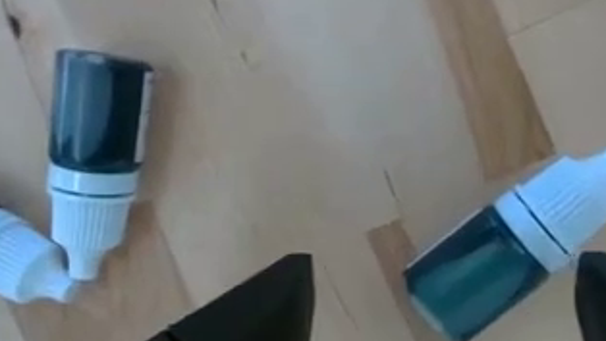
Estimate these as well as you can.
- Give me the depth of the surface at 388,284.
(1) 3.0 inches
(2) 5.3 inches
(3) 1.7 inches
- 2
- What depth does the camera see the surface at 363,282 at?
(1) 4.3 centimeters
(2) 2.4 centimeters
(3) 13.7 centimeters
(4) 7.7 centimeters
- 3
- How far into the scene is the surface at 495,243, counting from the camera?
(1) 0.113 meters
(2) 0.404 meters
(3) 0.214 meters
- 1
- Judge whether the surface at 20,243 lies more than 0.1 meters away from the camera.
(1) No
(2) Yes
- 2
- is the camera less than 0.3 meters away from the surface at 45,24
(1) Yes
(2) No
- 1
